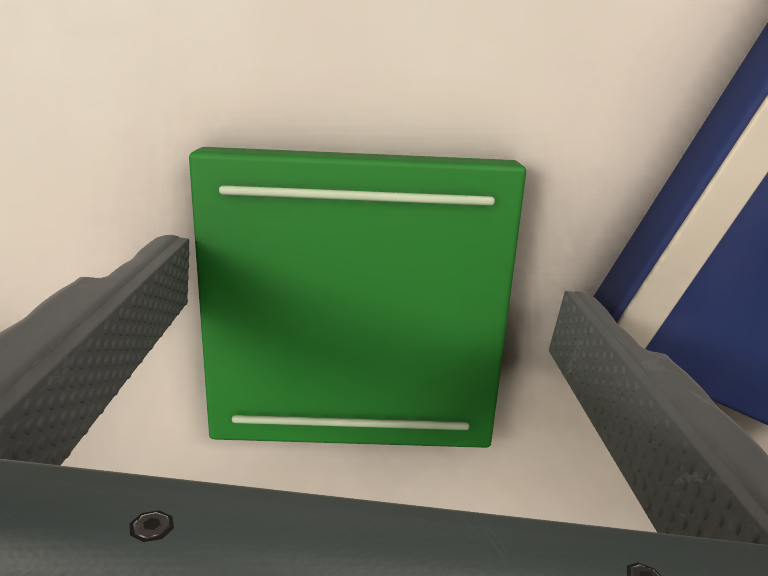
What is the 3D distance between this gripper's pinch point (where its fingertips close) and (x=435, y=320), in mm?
23

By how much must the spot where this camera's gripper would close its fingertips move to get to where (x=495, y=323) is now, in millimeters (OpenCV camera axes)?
(43, 10, 5)

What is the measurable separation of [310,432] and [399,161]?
108 millimetres

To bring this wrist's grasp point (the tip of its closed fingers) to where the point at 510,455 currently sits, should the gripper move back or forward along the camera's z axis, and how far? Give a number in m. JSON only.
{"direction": "forward", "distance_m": 0.044}

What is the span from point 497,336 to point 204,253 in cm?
10.7

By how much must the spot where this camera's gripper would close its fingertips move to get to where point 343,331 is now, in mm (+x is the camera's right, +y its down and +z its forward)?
(-12, 13, 6)

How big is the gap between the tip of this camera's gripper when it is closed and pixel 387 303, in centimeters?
0.5

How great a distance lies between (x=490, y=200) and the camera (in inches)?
7.67

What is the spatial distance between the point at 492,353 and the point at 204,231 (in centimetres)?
11.0

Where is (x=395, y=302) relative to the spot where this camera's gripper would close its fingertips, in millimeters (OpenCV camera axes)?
(7, 2, 2)

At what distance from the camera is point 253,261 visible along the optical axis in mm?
204

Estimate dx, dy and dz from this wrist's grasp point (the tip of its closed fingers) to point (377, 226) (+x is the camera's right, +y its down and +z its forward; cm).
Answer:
(0.1, -2.4, -0.8)

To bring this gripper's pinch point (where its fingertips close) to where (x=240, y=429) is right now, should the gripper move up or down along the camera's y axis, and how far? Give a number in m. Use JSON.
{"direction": "down", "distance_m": 0.051}

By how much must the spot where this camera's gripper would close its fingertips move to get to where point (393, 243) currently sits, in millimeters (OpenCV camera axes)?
(6, -18, -6)

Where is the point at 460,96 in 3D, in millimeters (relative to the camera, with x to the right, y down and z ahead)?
(26, -64, 200)

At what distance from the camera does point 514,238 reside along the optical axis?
0.202 meters

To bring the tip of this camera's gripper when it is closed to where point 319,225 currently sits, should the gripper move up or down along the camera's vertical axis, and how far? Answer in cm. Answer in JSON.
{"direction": "up", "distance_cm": 2.4}

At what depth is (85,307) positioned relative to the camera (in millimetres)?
139

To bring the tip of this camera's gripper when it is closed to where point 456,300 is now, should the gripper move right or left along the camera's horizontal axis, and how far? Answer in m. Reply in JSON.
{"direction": "right", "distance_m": 0.028}

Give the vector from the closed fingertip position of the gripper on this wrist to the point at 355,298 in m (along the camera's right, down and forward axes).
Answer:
(-0.007, 0.001, 0.001)
